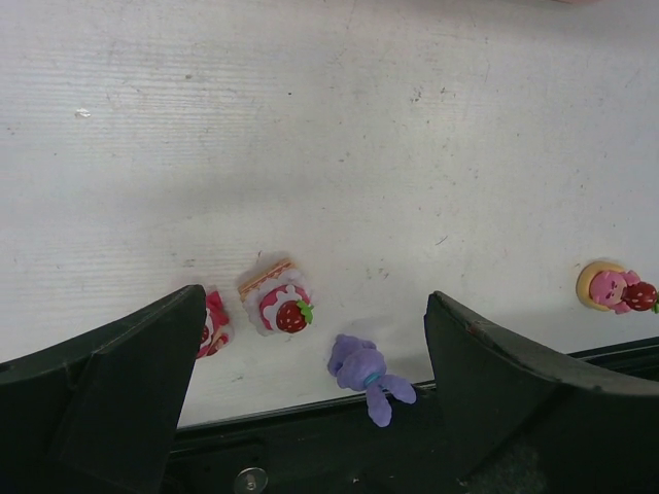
**For this image, is the camera closer to the spot at pixel (x=603, y=260) or not, when compared with the spot at pixel (x=478, y=180)? Yes or no?**
No.

**For this image, is the camera closer to the spot at pixel (x=522, y=115) or not, when compared with the spot at pixel (x=325, y=119)? Yes or no?**
No.

**Please tell me the depth of the spot at pixel (x=500, y=204) as seen from the camera. (Unit: cm) Tell me briefly.**
38cm.

**Let me know the depth of the spot at pixel (x=474, y=185). (Unit: cm) Tell me briefly.**
Somewhere near 37cm.

